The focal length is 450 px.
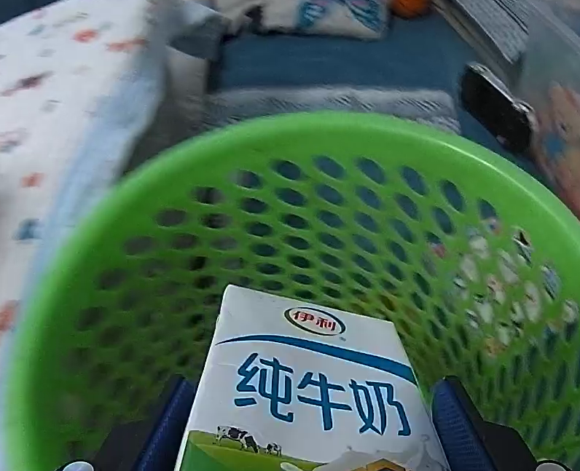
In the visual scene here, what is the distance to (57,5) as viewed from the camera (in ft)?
1.530

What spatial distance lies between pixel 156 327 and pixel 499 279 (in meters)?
0.196

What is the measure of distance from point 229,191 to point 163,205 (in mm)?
39

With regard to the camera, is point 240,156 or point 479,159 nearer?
point 479,159

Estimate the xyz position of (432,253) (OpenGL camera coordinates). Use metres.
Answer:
(0.086, -0.010, -0.261)

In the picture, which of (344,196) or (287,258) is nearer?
(344,196)

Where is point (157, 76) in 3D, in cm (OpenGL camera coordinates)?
(-11.1, 13.3, -34.7)

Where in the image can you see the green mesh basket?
(325, 206)

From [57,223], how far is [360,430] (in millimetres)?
191

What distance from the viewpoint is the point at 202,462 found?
0.078 m

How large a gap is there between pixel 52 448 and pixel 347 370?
0.127 meters

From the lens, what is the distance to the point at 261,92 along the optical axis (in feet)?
2.612

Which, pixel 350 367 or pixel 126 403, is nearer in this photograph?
pixel 350 367

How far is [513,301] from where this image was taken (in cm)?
22.1

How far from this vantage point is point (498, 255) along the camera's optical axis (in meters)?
0.222

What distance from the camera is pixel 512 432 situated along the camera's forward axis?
8.2 centimetres

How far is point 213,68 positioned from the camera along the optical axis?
0.873m

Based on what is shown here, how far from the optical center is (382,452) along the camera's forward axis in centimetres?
9.1
